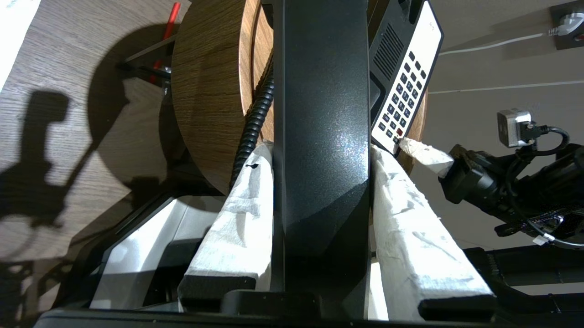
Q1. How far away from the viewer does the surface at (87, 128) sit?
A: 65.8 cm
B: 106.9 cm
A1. A

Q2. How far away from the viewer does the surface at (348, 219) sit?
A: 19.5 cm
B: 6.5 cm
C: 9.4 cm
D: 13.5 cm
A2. C

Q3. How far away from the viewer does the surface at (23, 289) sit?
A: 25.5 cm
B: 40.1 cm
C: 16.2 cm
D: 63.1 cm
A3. D

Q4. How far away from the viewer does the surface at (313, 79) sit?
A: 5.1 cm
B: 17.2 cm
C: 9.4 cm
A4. C

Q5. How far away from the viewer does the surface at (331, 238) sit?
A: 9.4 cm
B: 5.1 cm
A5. A

